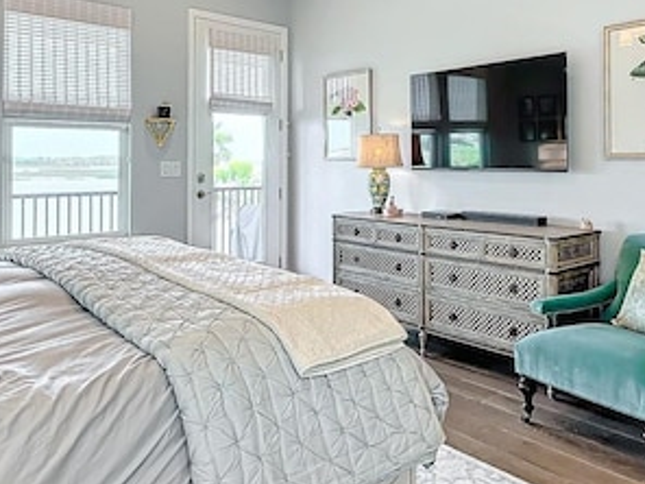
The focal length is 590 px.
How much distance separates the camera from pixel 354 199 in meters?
4.87

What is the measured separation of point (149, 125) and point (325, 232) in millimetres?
1709

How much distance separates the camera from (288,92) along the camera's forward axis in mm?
5300

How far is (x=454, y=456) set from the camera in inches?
101

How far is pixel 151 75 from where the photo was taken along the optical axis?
4472 mm

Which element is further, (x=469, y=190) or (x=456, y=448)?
(x=469, y=190)

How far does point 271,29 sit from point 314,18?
1.34 ft

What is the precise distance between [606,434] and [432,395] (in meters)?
1.23

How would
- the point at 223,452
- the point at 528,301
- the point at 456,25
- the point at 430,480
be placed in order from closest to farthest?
the point at 223,452
the point at 430,480
the point at 528,301
the point at 456,25

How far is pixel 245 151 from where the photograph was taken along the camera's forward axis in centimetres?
514

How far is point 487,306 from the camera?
3380mm

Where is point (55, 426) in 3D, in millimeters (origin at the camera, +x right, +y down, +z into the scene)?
(-542, 362, 1312)

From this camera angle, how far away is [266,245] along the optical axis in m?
5.34

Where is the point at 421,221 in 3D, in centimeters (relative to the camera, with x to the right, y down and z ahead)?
(64, -16, 374)

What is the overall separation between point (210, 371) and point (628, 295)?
6.95ft

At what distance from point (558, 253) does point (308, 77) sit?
9.53 ft

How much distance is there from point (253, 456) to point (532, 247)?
2.10 metres

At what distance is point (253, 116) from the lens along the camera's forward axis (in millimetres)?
5163

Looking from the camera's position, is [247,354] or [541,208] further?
[541,208]

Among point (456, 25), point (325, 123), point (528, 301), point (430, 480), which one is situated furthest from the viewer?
point (325, 123)

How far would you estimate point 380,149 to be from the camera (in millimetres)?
4079

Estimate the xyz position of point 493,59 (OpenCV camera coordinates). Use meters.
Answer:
(1.14, -1.21, 3.72)

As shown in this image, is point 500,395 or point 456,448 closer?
point 456,448
